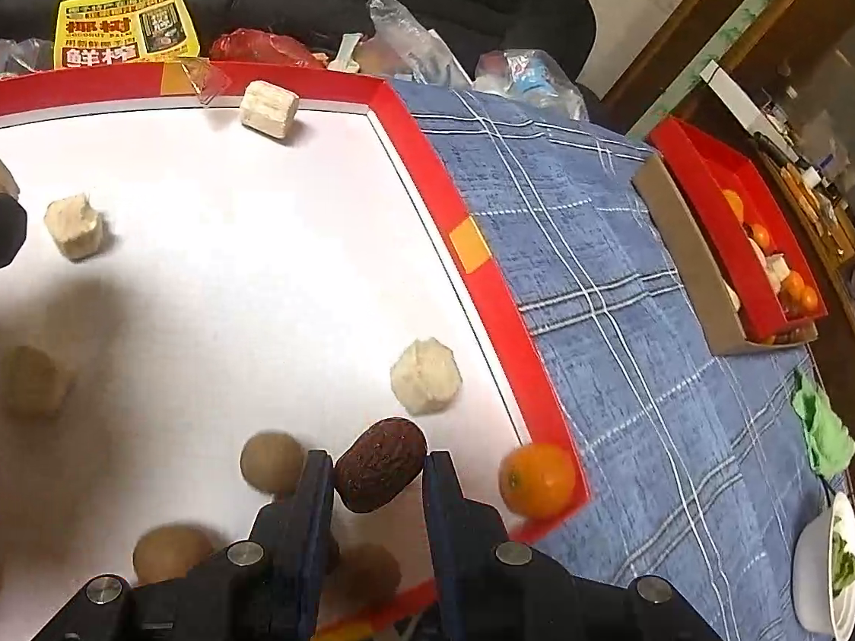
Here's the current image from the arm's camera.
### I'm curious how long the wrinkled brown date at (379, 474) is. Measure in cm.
around 2.8 cm

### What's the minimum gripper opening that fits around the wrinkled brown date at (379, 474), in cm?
1.8 cm wide.

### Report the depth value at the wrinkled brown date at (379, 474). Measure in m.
Roughly 0.113 m from the viewpoint.

